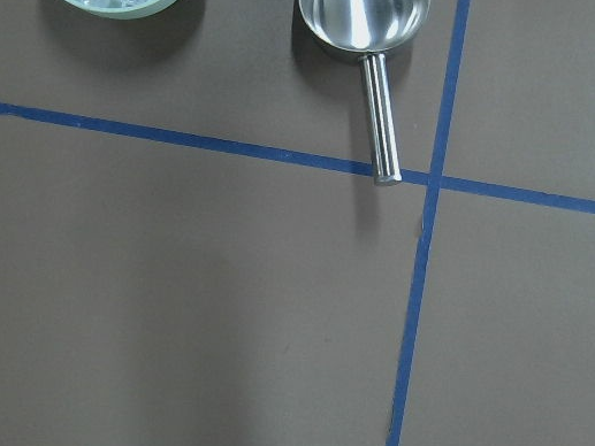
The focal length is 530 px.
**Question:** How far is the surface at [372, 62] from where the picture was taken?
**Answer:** Estimated at 380mm.

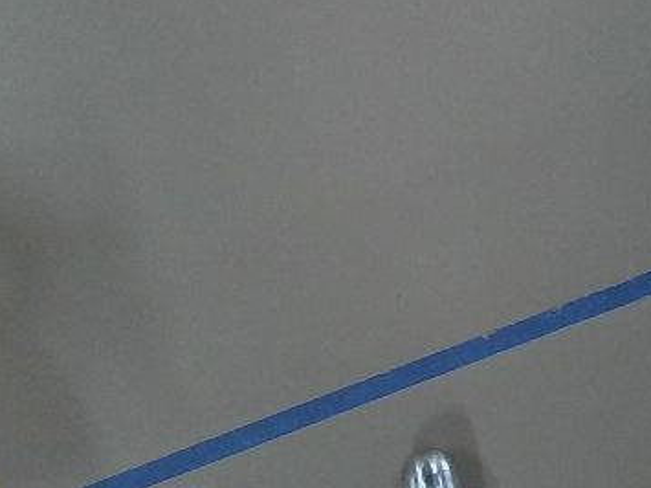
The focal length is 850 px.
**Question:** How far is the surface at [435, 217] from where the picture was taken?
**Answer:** Estimated at 372mm.

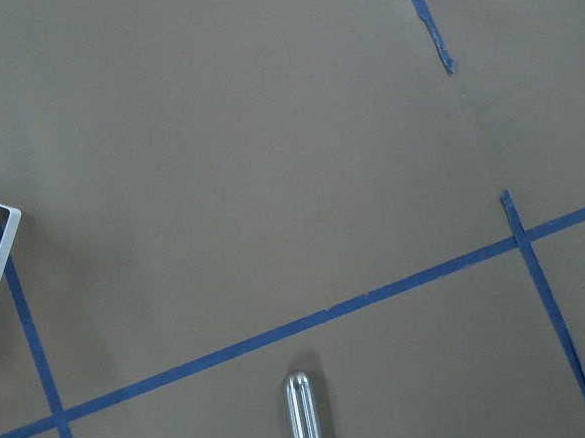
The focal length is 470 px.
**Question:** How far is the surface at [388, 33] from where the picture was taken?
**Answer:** Estimated at 398mm.

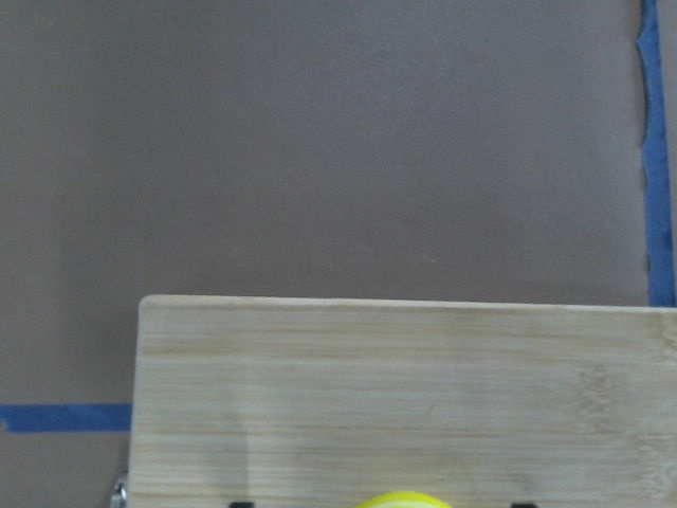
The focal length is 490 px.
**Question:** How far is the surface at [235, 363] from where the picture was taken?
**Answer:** Estimated at 166mm.

